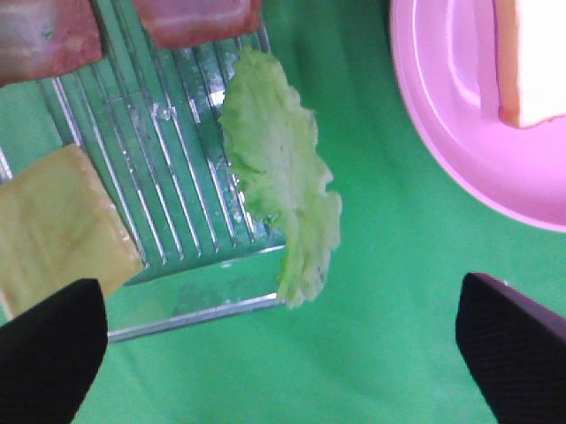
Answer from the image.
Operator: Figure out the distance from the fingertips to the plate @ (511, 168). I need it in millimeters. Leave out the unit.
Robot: 169
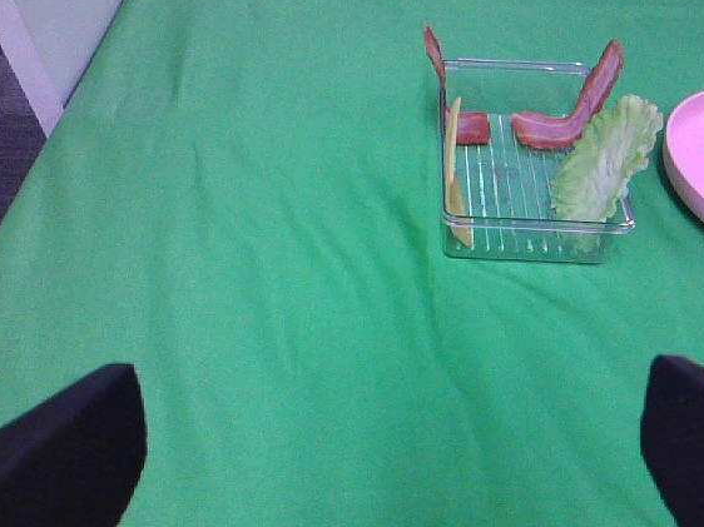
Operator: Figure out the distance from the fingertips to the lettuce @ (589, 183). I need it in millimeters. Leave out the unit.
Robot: 389
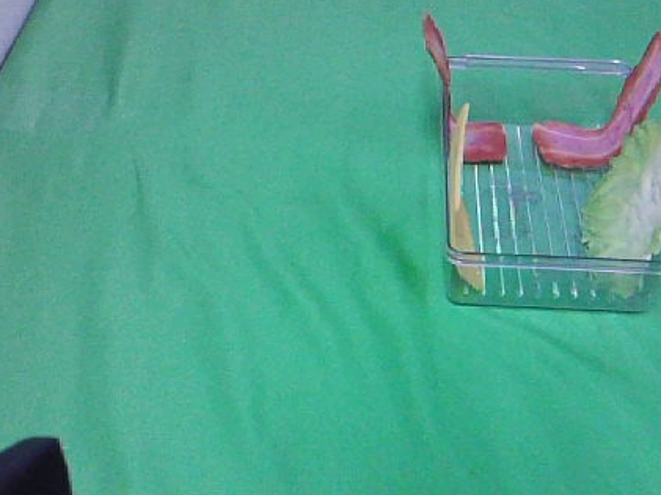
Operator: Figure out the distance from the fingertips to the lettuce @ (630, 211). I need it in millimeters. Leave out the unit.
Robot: 390
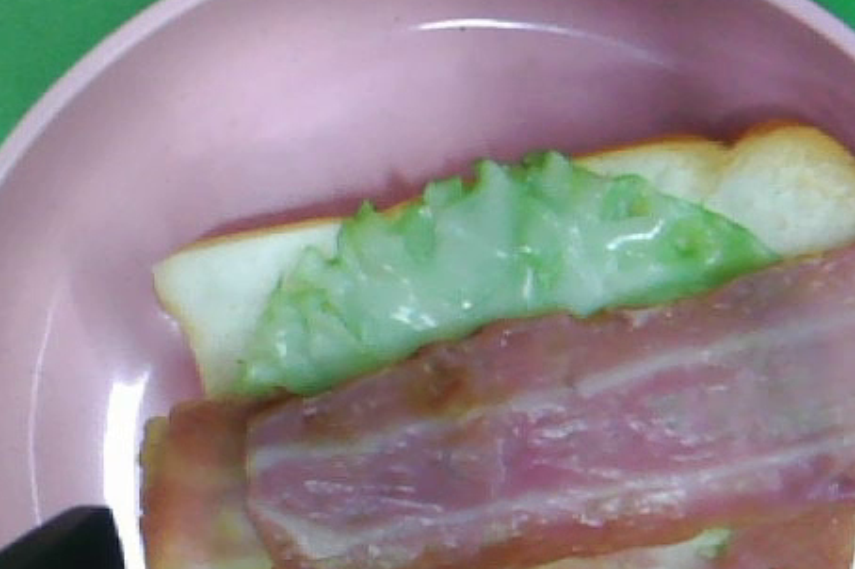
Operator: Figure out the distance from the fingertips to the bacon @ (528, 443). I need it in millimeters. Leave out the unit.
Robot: 47
